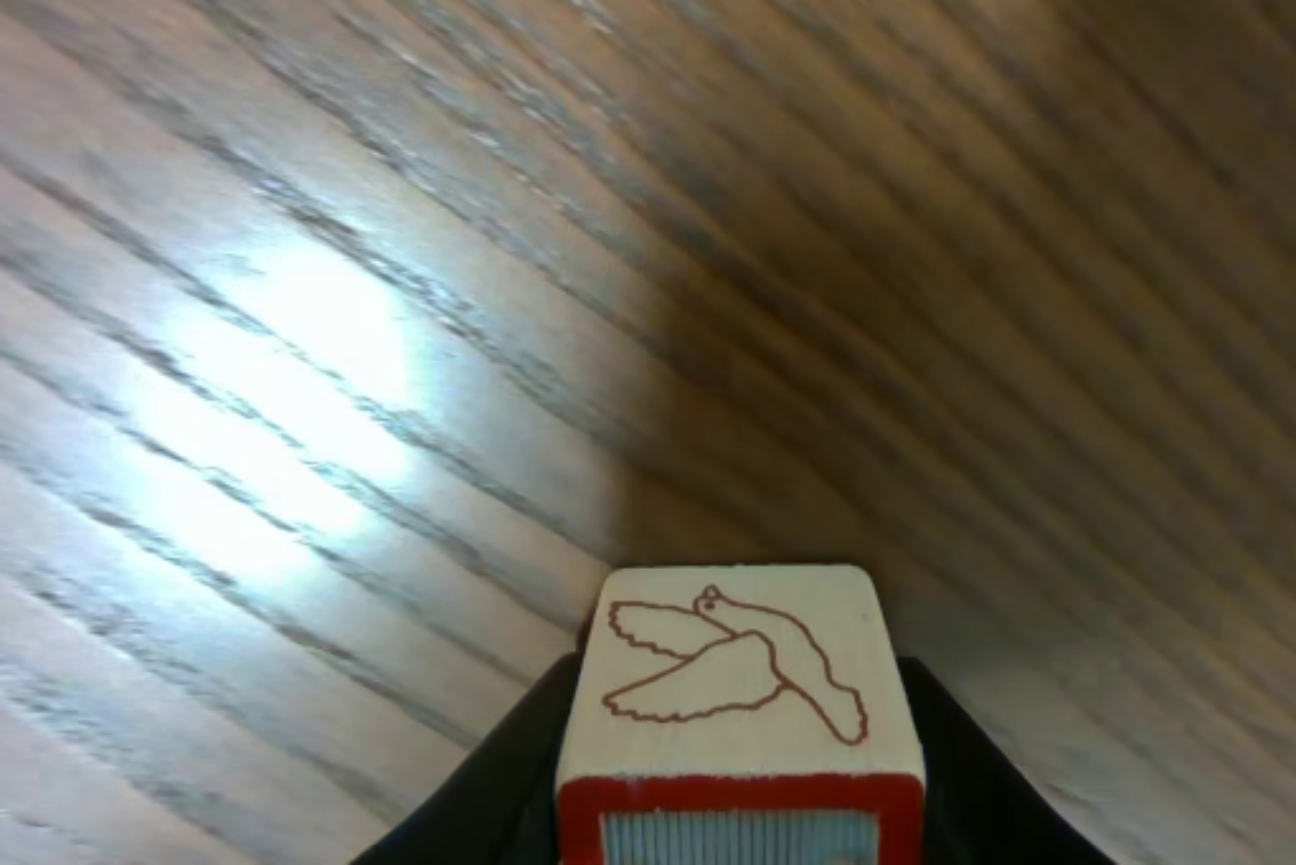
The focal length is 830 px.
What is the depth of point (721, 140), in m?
0.08
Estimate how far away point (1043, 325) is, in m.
0.09
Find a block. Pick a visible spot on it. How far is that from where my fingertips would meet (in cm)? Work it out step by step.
Where the fingertips would meet: pixel (726, 701), depth: about 9.5 cm
Block: pixel (741, 759), depth: about 6.6 cm
Ahead = object depth - fingertip depth = 6.6 - 9.5 = -2.9 cm
Right of the fingertips: about 0.2 cm
Down from the fingertips: about -0.6 cm
Straight-line distance = sqrt(ahead^2 + right^2 + down^2) = sqrt((-2.9)^2 + 0.2^2 + (-0.6)^2) = 3.0 cm
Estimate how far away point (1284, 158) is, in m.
0.08
